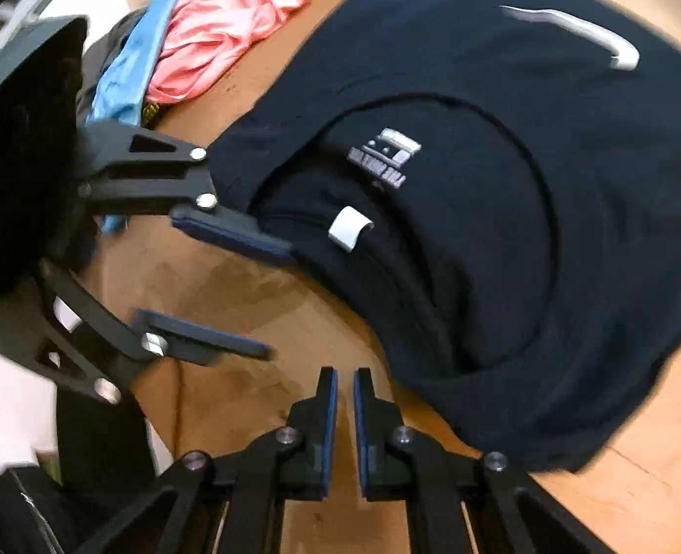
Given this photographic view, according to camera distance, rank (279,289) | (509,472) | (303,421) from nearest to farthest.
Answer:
(509,472) < (303,421) < (279,289)

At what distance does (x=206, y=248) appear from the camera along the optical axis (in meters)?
0.202

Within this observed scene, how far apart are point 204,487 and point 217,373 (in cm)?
12.8

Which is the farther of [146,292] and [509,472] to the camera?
[146,292]

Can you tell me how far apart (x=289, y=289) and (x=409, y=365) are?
0.078 metres

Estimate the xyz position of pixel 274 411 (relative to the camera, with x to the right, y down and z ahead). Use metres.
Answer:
(-0.037, 0.074, 0.154)

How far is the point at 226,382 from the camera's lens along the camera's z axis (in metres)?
0.173

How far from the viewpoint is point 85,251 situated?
0.109 metres

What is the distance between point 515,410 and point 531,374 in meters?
0.016

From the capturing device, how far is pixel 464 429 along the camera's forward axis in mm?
106

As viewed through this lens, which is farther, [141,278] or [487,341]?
[141,278]

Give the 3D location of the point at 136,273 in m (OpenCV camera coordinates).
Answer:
(-0.201, -0.008, 0.250)

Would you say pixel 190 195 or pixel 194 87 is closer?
pixel 190 195

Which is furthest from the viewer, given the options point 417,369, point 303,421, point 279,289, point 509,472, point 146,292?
point 146,292

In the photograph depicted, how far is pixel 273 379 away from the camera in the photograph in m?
0.158

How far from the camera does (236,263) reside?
185 mm

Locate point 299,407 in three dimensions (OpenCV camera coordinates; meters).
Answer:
(-0.014, 0.043, 0.094)

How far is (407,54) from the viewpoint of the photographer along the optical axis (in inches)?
6.14

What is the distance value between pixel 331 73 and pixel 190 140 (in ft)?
0.529

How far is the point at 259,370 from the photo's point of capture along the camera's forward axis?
16.3 centimetres

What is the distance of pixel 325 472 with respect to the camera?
6.6cm

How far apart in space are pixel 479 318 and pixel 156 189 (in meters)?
0.141

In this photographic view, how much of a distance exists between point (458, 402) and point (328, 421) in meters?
0.056
